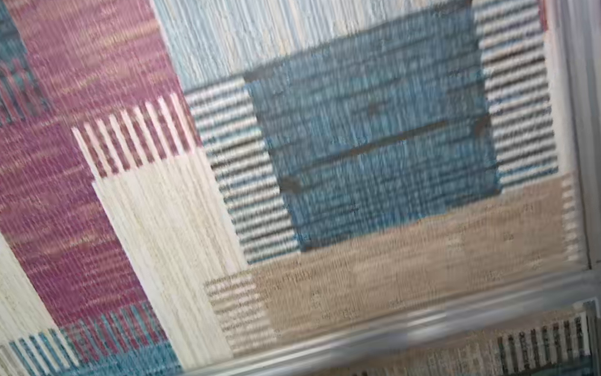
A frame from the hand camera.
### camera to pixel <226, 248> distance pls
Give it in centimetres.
Looks like 52.4 centimetres.

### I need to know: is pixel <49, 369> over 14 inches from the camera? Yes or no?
Yes.

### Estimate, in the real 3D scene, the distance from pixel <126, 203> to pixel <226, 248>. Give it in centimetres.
Somewhere around 13.1 centimetres.

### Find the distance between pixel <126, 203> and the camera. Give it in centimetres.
The camera is 50.9 centimetres from pixel <126, 203>.

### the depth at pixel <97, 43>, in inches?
It's about 18.0 inches away.

